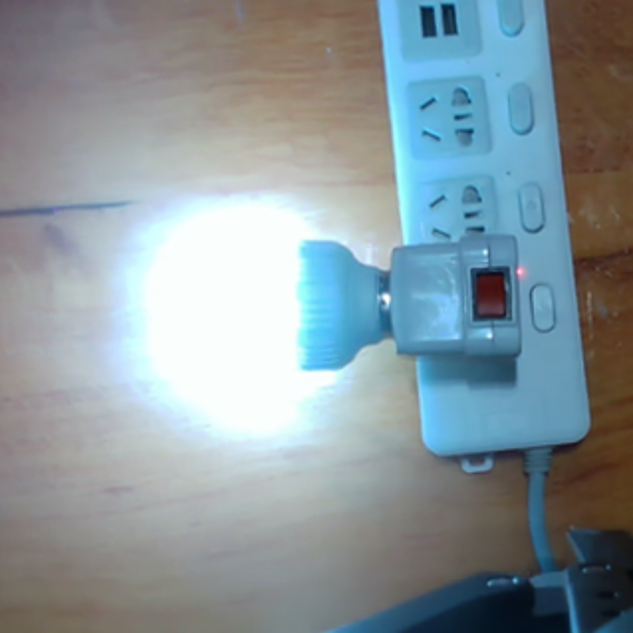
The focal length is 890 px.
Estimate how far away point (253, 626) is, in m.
0.40
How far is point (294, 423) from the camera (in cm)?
40.3
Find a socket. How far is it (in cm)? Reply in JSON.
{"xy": [449, 131], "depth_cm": 37.7}
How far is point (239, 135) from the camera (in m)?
0.41
